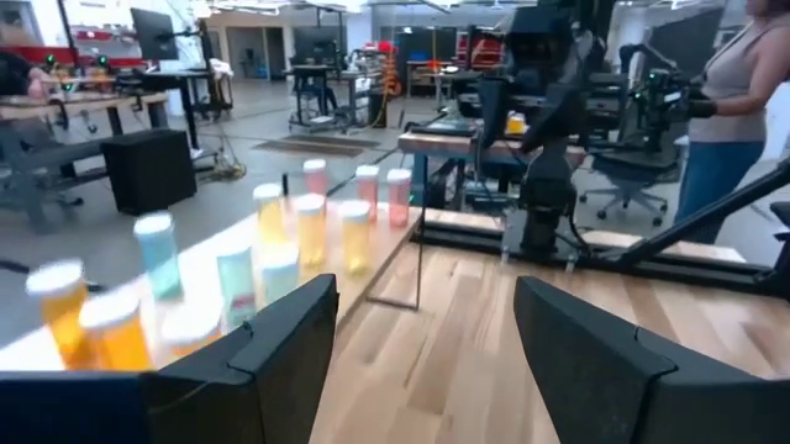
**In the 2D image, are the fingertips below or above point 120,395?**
above

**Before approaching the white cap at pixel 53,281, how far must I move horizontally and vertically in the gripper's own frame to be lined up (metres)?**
left: 0.213 metres / down: 0.055 metres

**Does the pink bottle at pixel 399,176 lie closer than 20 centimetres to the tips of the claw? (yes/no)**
no

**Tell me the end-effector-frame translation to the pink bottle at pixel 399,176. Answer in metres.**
left: 0.010 metres / down: 0.051 metres / forward: 0.362 metres

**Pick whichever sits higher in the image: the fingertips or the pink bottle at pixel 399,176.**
the pink bottle at pixel 399,176

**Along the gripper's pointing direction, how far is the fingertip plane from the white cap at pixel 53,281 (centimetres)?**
about 11.0 centimetres

